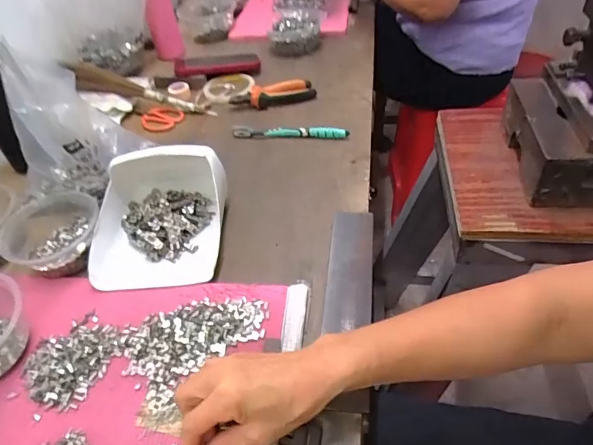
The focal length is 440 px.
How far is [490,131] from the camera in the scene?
0.72m

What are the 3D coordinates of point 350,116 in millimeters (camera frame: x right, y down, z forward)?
(92, -180, 738)

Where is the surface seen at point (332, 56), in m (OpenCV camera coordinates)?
(0.073, -0.338, 0.885)

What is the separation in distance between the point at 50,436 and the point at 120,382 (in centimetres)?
6.9

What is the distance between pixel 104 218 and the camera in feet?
1.75

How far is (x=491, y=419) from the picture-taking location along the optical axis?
48.5cm

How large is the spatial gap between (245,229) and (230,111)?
0.978 feet

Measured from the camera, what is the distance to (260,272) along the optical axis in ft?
1.64

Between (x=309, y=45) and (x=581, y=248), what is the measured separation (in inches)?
24.58

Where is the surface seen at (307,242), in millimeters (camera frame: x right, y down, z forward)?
(14, 25, 527)

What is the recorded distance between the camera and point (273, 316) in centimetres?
44.6

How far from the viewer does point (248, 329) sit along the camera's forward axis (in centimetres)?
43.4

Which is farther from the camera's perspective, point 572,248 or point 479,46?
point 479,46

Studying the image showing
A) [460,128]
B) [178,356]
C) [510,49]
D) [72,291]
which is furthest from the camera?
[510,49]

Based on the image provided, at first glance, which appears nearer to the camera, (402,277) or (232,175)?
(232,175)

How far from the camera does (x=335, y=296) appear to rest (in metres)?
0.47

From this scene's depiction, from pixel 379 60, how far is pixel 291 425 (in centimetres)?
106.8

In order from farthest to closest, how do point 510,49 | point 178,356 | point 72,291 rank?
point 510,49 → point 72,291 → point 178,356

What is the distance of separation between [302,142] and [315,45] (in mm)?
335

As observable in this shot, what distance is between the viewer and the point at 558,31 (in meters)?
2.09

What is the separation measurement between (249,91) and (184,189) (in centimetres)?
26.3

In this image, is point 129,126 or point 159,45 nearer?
point 129,126

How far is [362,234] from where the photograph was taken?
52.3cm
